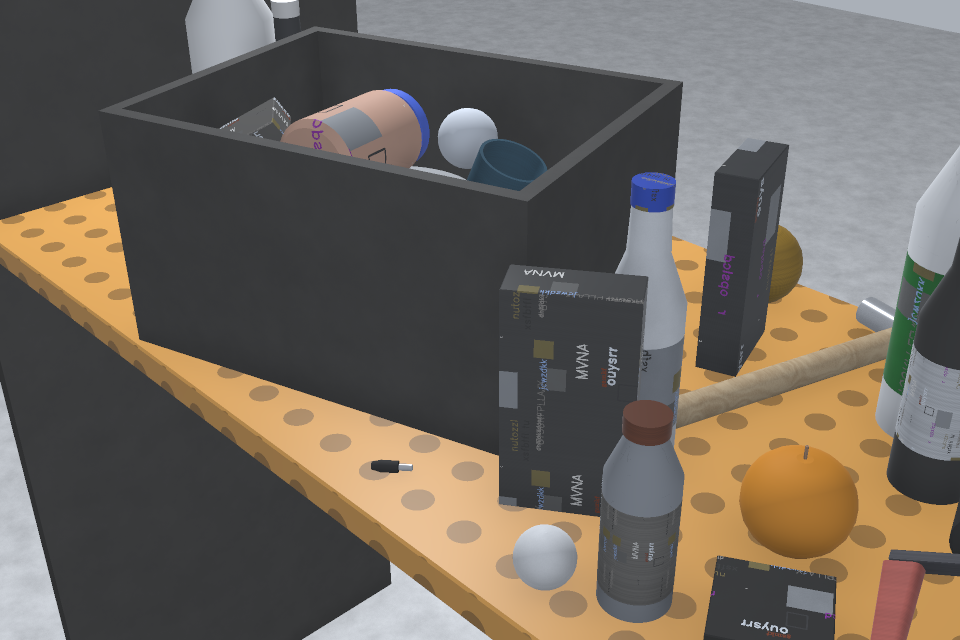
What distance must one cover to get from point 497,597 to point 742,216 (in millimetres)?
372

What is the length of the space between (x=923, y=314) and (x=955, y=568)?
310 millimetres

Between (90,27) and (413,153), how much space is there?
520 millimetres

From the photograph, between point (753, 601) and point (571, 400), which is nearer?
point (753, 601)

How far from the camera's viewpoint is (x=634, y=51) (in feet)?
16.21

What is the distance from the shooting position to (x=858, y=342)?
3.225 feet

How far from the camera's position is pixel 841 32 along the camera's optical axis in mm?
5184

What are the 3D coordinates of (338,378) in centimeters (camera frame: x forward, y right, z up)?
(93.7, -11.7, -4.8)

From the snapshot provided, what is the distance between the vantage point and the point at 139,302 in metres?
1.02

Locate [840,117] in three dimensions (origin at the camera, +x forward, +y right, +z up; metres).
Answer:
(4.174, 1.329, 0.747)

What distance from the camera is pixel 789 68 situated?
15.445 ft

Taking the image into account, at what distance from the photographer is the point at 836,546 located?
0.76 metres

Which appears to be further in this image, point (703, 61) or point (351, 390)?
point (703, 61)

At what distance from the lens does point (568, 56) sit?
488.4cm

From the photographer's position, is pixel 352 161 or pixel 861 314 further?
pixel 861 314

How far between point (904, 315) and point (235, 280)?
0.54m

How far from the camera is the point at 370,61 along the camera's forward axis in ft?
3.73
